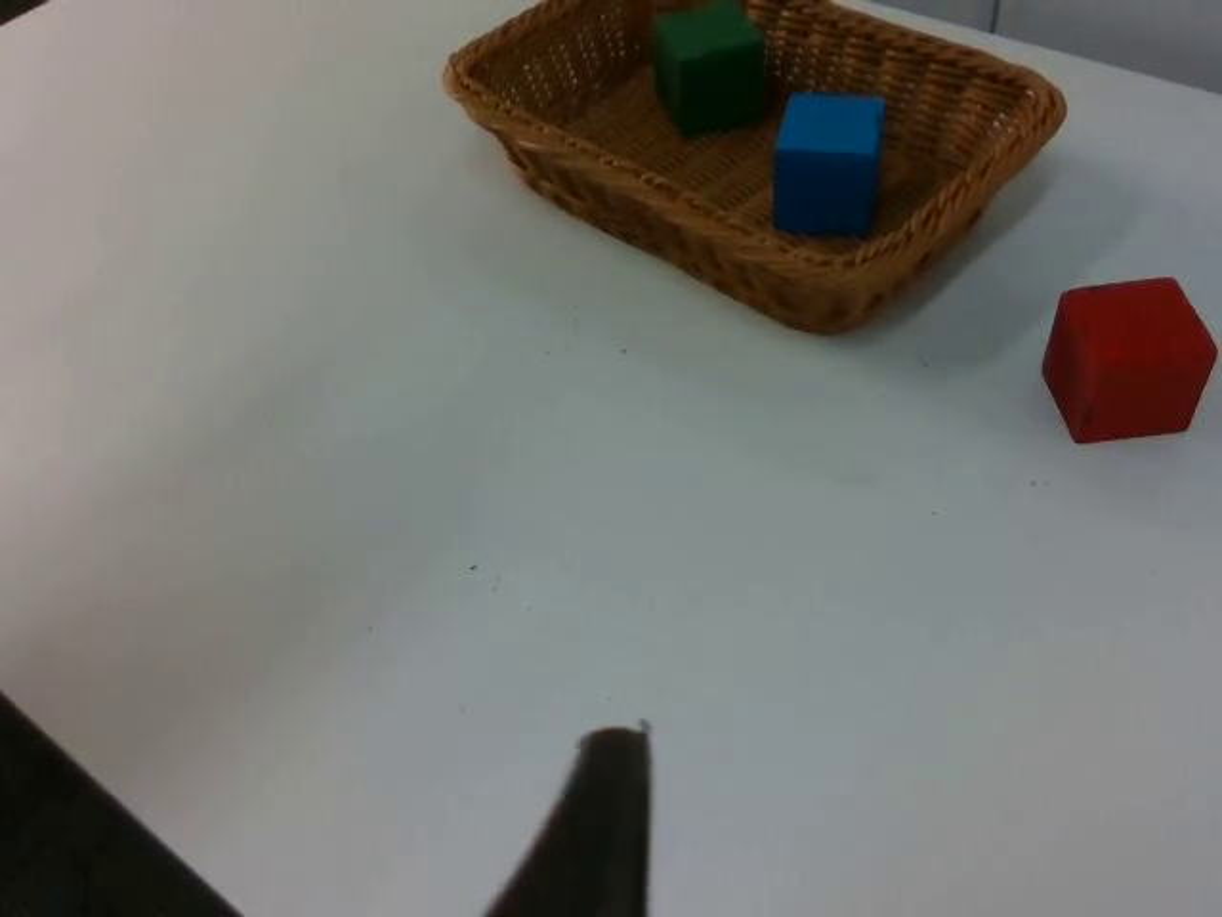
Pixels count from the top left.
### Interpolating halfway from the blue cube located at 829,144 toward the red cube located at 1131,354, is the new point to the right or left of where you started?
Right

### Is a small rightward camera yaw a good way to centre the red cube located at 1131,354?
Yes

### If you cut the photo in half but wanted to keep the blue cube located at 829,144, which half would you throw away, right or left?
Left

